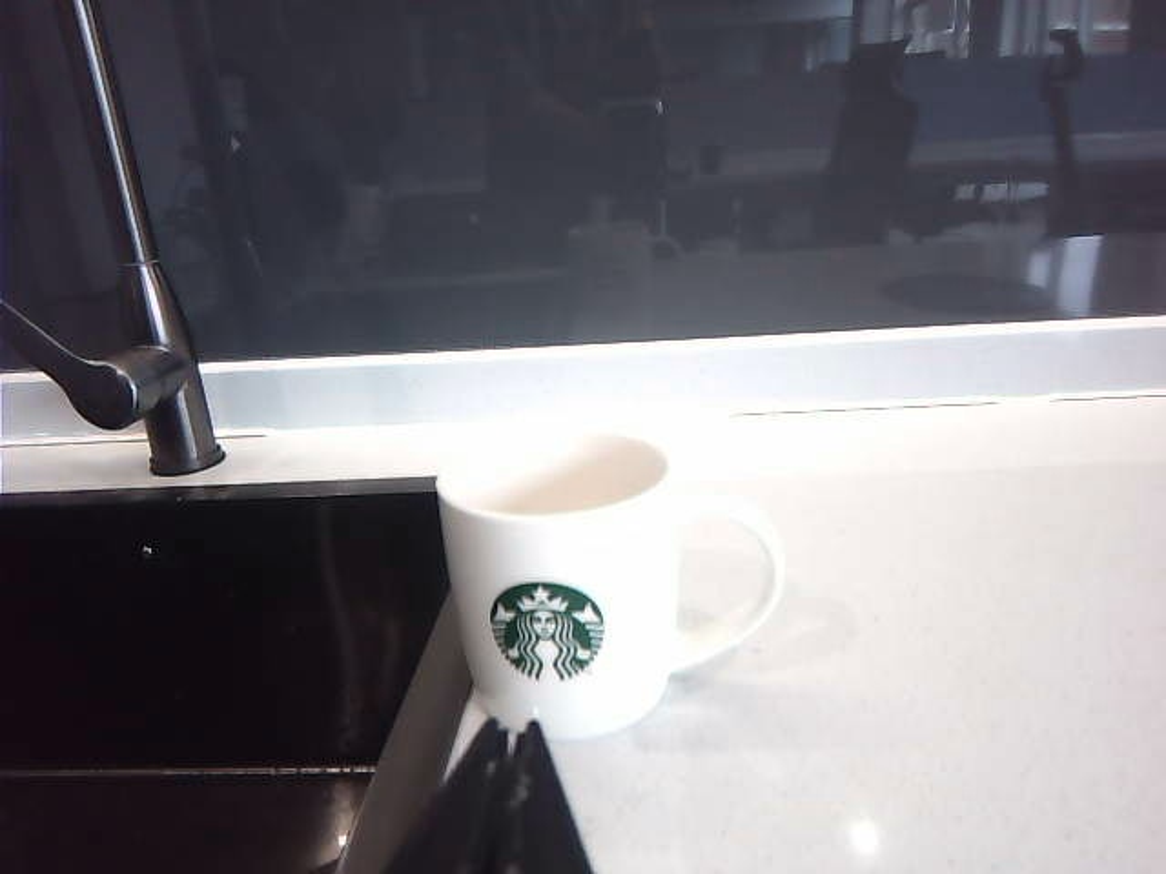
From the image, the width of the mug is estimated at 4.6 inches.
Measured from the camera, the farther of the faucet seen at x=152, y=381 and the mug is the faucet.
